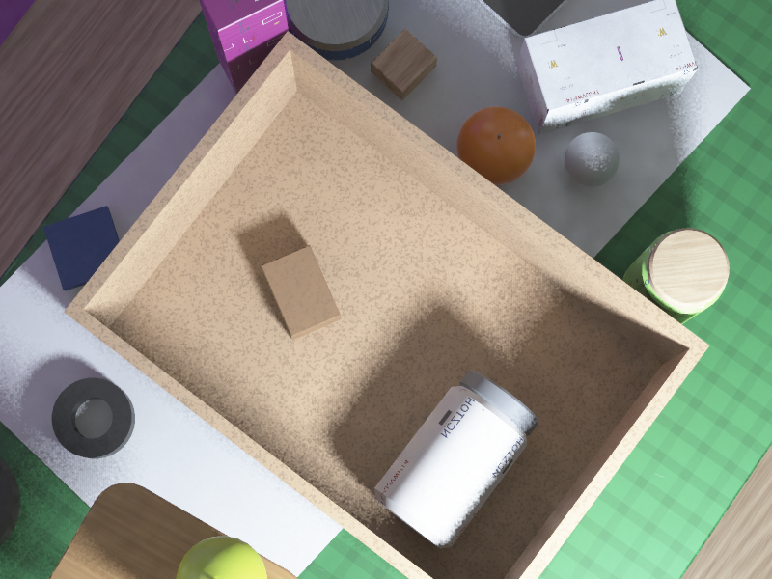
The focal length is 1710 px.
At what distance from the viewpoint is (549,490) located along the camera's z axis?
131.5cm

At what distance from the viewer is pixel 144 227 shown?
4.012 feet

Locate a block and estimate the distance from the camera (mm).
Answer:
[403, 64], 1338 mm

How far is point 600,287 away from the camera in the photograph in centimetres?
123.6

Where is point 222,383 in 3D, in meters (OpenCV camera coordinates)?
(-0.127, 0.073, 1.325)

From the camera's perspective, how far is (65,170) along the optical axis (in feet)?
6.61

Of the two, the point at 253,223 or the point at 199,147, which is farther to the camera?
the point at 253,223

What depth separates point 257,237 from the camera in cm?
134.1

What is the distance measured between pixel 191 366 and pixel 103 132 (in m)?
0.76

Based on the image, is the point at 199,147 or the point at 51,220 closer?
the point at 199,147

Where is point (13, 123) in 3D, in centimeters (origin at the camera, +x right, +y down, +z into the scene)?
(-44.2, -19.7, 202.3)

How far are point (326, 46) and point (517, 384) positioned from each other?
0.993 feet

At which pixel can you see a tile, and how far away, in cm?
(81,245), 133.2 cm

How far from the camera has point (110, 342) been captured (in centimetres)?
121.1

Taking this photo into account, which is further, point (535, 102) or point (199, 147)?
point (535, 102)

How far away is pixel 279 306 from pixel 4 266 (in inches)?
30.74

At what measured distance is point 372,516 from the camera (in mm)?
1311

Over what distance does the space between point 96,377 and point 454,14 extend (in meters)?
0.41

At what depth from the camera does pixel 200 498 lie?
1315mm
